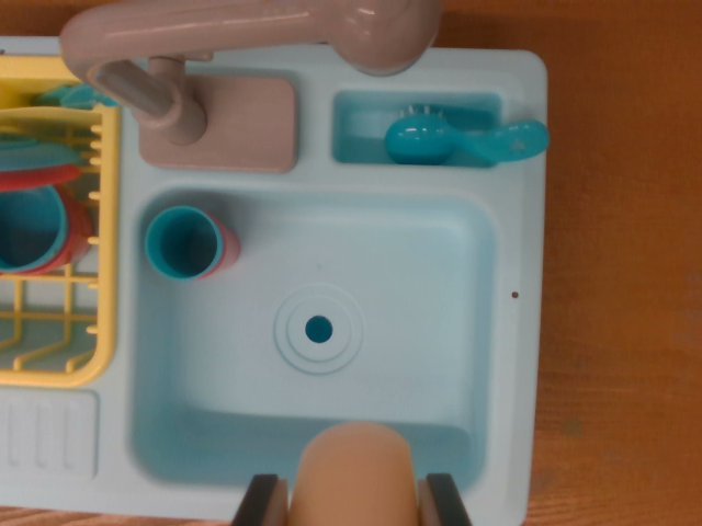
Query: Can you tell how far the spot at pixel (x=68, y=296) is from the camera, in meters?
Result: 0.436 meters
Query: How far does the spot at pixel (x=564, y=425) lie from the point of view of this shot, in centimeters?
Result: 46.7 centimeters
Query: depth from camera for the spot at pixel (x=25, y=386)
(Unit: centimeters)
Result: 37.9 centimeters
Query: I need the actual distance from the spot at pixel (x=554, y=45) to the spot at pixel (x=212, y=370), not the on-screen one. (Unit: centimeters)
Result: 31.6 centimeters
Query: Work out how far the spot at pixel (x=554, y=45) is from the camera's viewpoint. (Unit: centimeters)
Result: 45.6 centimeters
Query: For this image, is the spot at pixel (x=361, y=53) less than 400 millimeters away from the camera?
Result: Yes
